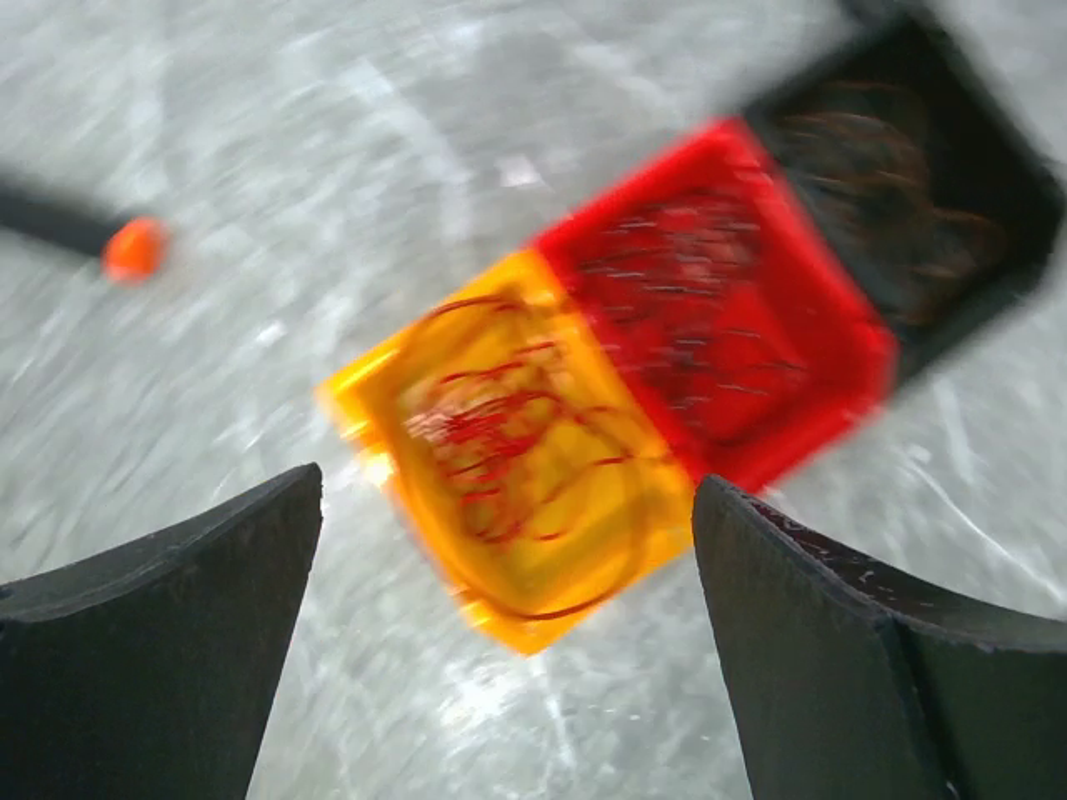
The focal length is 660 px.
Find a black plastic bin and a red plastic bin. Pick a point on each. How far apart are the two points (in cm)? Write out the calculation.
Black plastic bin: pixel (951, 232), depth ≈ 39.4 cm
Red plastic bin: pixel (736, 329), depth ≈ 39.0 cm
Difference across the image ≈ 14.6 cm
Depth difference = 39.4 - 39.0 = 0.4 cm
Total distance = √(difference across the image² + depth difference²) = √(14.6² + 0.4²) = 14.6 cm
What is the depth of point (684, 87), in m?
0.397
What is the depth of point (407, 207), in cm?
39.2
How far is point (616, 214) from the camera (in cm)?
32.4
